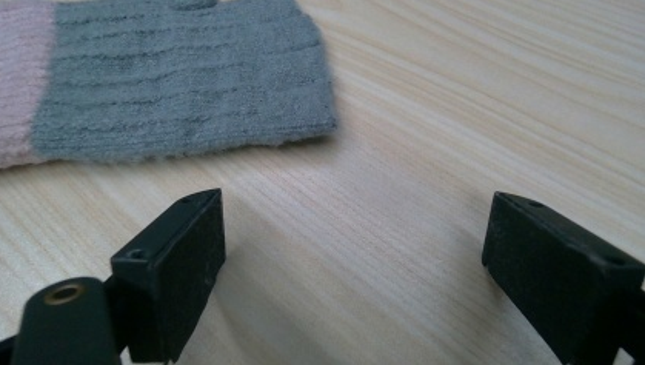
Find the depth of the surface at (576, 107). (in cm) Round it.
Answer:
13 cm
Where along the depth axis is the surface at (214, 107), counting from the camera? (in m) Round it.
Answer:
0.12 m
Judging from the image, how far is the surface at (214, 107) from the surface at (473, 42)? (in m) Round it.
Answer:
0.12 m
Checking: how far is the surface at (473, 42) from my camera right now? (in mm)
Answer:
151 mm
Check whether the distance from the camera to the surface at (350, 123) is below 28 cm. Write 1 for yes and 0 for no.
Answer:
1
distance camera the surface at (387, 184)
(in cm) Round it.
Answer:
12 cm
